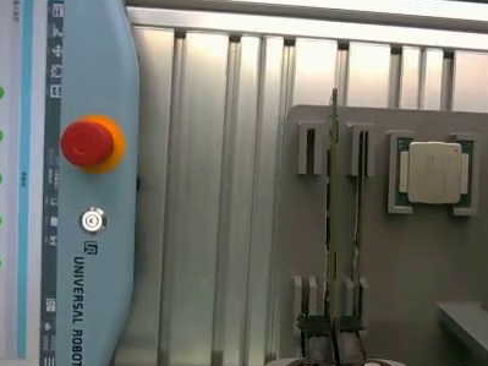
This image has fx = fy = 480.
> Set the gripper width for the square metal processor socket at pixel (434, 160): how wide is it? (in cm)
Best guess: 4 centimetres.
